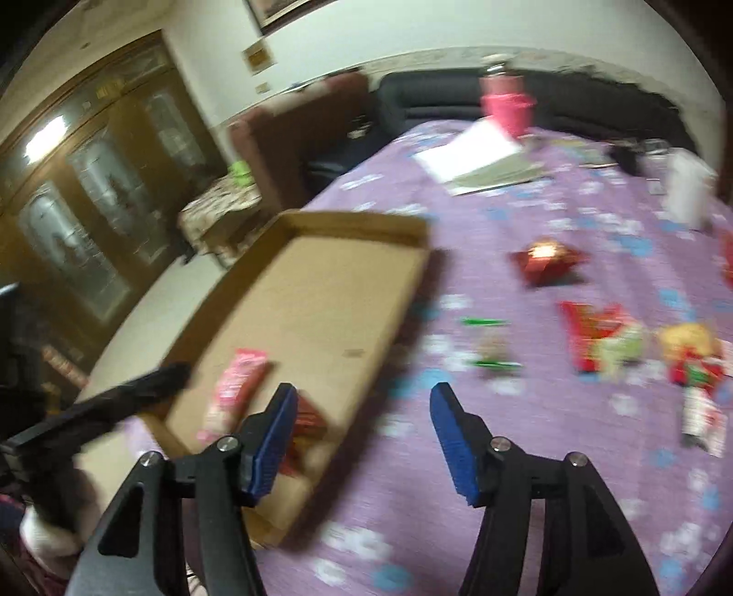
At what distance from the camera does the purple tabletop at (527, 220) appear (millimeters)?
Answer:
273 millimeters
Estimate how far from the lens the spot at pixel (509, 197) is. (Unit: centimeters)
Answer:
30.9 centimeters
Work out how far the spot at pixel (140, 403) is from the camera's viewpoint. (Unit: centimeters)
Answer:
11.8 centimeters
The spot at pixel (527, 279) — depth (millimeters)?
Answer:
221 millimeters
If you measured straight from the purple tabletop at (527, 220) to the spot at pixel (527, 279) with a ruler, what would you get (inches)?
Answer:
4.0 inches
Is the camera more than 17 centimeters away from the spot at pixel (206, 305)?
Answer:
yep
